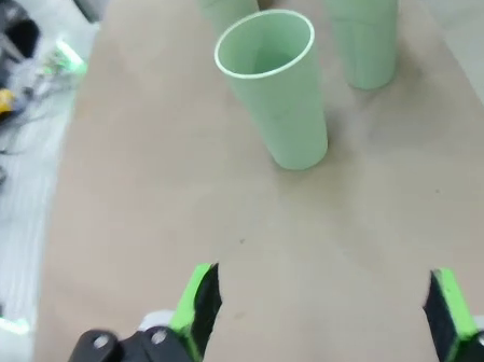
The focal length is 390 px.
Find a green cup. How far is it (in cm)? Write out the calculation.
Position in the image: (265, 55)
Opposite edges: (248, 110), (318, 68)
Apparent span = √((318 − 248)² + (110 − 68)²) = 82 px
Physical span ≈ 7.3 cm
Depth = focal length × physical span / apparent span = 390 × 7.3 / 82 = 34.7 cm
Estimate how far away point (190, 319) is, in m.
0.096
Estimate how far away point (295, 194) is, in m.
0.418
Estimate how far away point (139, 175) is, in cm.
48.1
